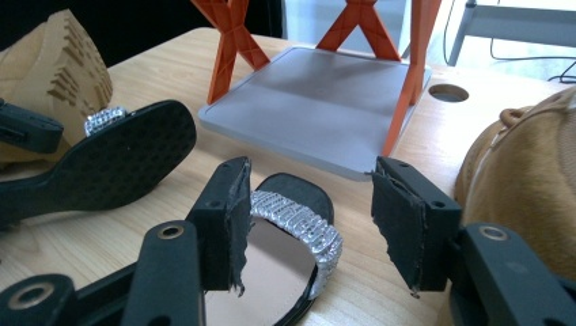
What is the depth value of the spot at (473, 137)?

32.1 centimeters

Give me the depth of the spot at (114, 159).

23.9 centimeters

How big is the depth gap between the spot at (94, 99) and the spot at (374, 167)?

11.6 centimeters

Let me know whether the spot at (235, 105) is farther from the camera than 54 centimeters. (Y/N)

N

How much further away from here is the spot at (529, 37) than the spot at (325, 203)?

110.5 centimeters

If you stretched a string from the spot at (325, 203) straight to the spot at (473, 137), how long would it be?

19.9 centimeters

